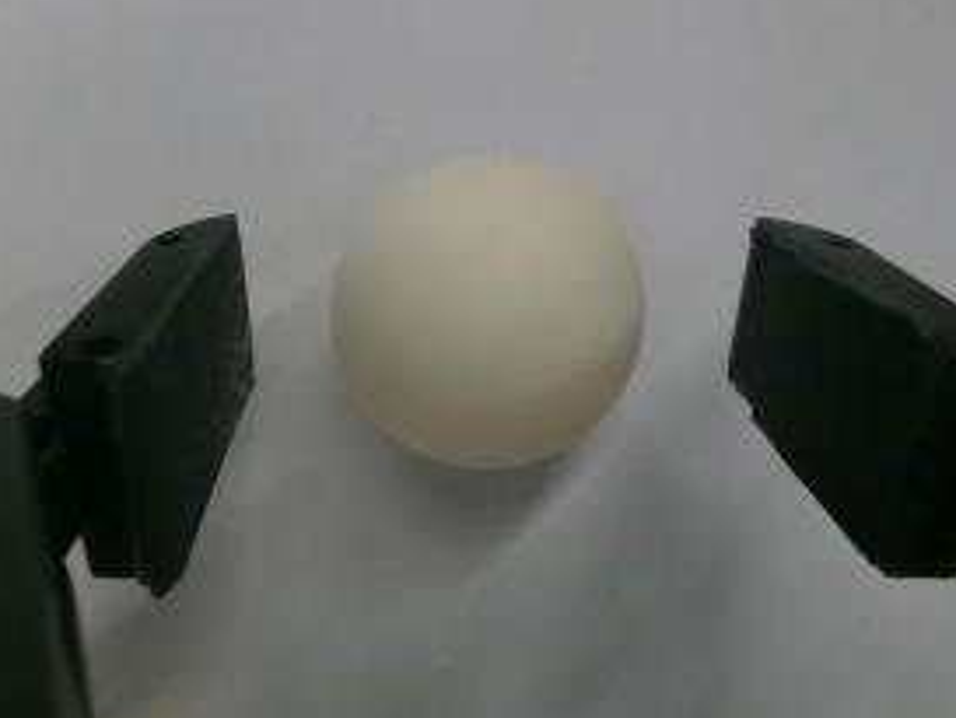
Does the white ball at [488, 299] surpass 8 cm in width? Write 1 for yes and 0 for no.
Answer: 0
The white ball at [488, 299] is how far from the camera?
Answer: 8 cm
